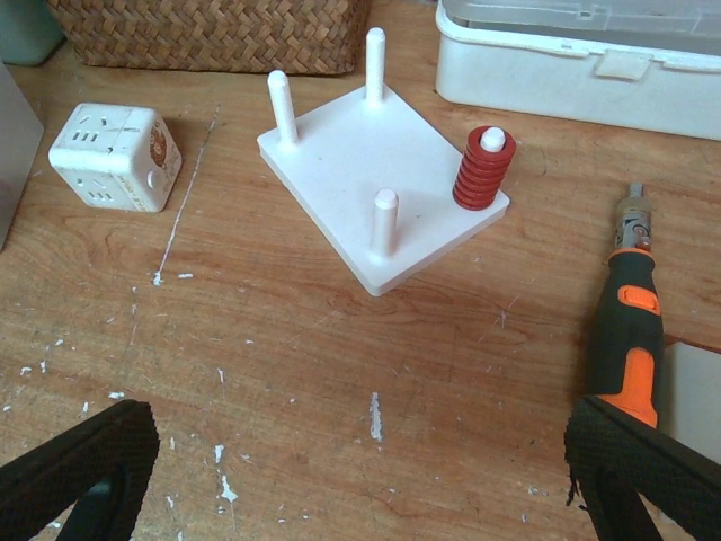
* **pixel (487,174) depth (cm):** 27
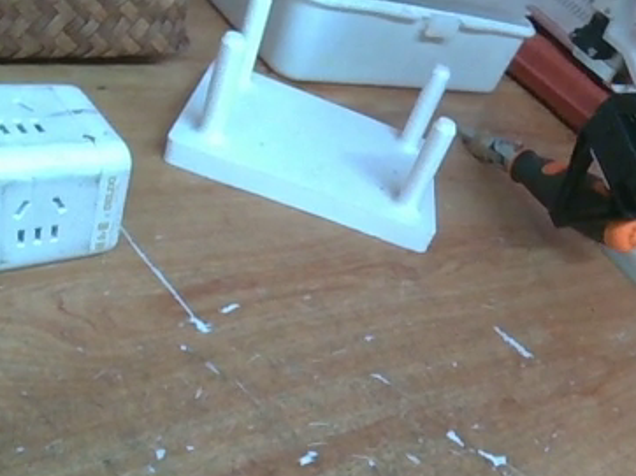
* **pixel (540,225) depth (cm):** 49
